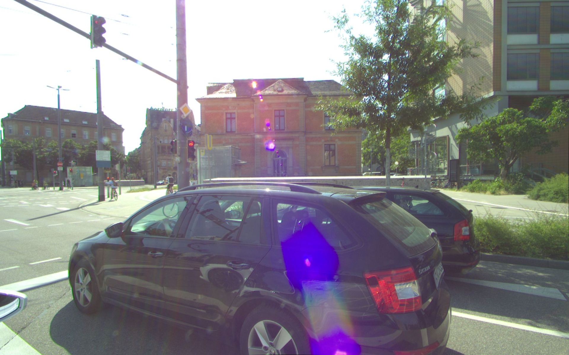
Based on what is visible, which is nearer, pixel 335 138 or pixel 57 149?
pixel 335 138

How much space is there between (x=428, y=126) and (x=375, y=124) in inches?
70.1

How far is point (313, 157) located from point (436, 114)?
97.5 feet

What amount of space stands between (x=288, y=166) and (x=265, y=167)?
113 inches

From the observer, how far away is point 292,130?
3535 centimetres

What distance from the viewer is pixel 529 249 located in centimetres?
563

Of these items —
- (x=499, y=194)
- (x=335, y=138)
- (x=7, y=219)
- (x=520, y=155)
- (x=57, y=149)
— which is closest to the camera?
(x=7, y=219)

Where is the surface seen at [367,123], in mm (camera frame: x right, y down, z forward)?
(2342, -1613, 8239)

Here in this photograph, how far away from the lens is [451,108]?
21.4ft

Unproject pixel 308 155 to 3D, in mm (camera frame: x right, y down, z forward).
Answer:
(2885, -3319, 36054)

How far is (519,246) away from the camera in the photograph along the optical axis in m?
5.79

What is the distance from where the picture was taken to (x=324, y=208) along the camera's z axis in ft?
6.85

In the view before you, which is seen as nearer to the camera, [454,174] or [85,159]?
[454,174]

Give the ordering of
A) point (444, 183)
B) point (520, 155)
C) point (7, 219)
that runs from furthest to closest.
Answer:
point (444, 183)
point (520, 155)
point (7, 219)

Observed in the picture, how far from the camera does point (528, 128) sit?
19.4m

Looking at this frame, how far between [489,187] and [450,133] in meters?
10.9

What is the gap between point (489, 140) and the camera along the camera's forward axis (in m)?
22.0

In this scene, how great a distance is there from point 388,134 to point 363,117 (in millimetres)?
985

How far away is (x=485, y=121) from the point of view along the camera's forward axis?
237 inches

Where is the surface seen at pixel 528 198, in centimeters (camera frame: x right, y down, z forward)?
(1396, 85, 1667)

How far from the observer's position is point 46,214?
46.7ft

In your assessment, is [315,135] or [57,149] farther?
[57,149]

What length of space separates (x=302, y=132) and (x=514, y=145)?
2077cm
